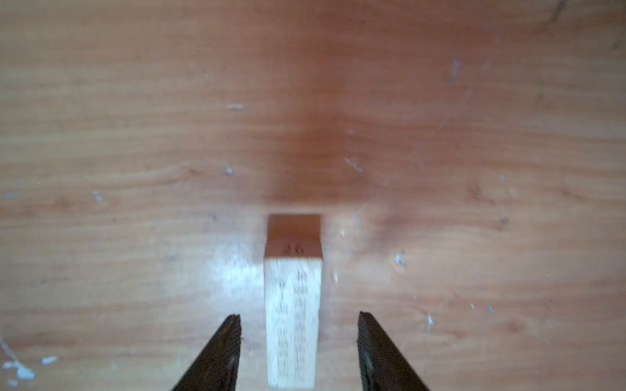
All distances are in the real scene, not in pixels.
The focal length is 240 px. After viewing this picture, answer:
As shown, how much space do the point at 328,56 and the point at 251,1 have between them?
0.03m

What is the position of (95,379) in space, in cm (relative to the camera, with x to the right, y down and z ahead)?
(-13.1, 10.3, 13.5)

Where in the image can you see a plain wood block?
(291, 316)

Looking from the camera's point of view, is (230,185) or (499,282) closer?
(230,185)

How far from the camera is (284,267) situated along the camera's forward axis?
9.5 cm

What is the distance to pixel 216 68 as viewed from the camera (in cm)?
8.3

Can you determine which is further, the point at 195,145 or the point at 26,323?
the point at 26,323

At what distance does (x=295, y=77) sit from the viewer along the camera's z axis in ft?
0.28

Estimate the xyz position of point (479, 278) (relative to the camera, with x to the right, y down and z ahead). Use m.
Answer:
(0.082, 0.038, 0.121)

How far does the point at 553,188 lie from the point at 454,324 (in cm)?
7.6

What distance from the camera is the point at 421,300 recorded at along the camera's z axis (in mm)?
124

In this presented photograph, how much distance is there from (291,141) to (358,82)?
3.2cm

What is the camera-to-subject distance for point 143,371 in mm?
134

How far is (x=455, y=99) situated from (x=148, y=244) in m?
0.14

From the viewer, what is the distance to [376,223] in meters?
0.11

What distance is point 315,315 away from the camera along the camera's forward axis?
10.5cm

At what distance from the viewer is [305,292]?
0.328 ft

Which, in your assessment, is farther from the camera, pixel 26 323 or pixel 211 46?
pixel 26 323
